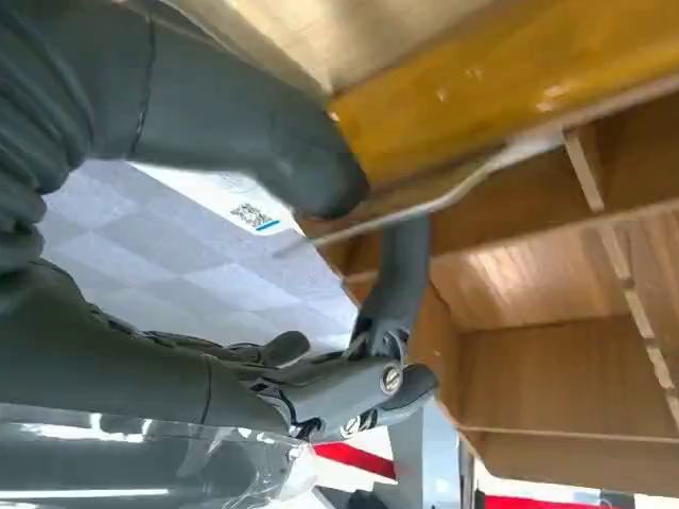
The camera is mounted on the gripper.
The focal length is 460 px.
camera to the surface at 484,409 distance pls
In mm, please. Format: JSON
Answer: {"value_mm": 222}
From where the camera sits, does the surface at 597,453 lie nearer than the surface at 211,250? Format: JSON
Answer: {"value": true}
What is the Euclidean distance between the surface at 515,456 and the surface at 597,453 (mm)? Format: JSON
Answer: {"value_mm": 40}
